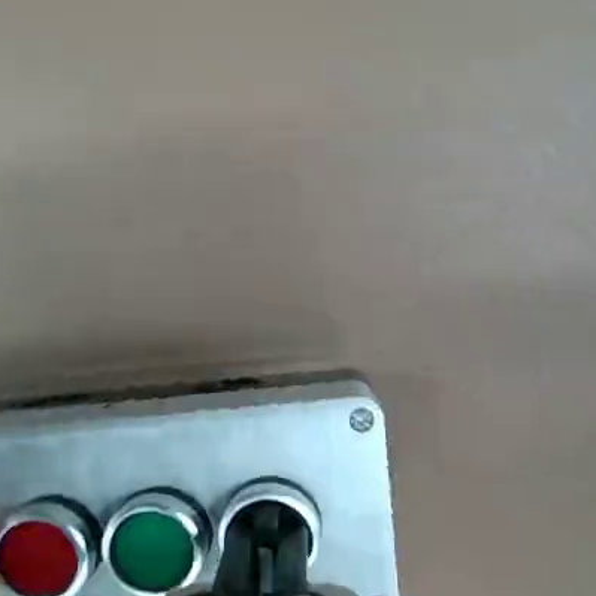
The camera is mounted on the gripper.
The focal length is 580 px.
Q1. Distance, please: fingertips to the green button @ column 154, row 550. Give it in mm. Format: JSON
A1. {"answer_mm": 33}

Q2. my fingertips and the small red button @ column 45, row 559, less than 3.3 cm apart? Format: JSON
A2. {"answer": false}

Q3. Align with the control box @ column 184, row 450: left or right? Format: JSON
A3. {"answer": "left"}

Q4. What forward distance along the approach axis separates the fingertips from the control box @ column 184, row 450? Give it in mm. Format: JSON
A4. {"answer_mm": 15}

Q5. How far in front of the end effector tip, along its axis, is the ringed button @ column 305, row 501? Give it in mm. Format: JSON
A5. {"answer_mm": 7}

